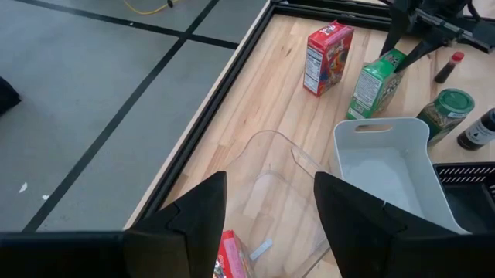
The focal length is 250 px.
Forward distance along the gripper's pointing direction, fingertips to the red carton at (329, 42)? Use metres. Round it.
Approx. 0.35 meters
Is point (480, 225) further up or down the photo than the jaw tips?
Down
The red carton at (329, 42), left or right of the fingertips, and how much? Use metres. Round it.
0.12 meters right
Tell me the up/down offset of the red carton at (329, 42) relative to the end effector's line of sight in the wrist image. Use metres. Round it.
0.07 meters up
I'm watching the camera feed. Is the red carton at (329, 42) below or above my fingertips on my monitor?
Above
